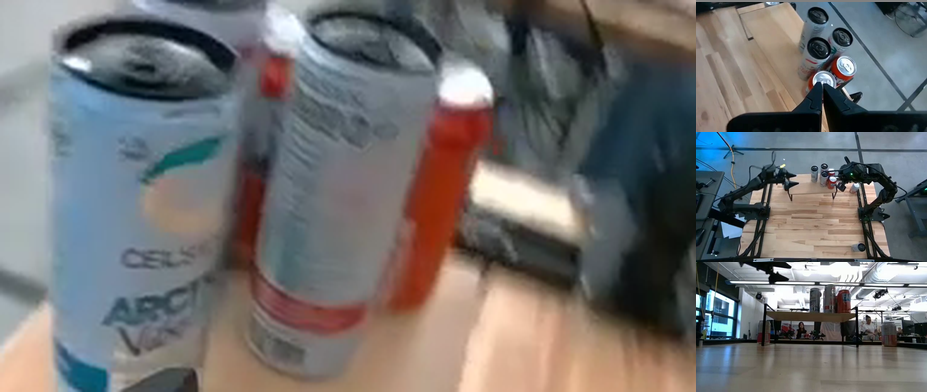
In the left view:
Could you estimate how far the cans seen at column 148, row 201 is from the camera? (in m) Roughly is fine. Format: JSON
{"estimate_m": 0.24}
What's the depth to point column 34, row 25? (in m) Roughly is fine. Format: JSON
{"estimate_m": 2.84}
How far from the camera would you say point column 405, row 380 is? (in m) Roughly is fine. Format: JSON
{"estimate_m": 0.37}
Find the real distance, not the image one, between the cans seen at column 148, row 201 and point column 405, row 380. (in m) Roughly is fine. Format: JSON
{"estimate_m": 0.18}
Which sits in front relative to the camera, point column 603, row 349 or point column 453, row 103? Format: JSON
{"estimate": "point column 453, row 103"}
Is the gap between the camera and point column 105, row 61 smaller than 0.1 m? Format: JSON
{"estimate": false}
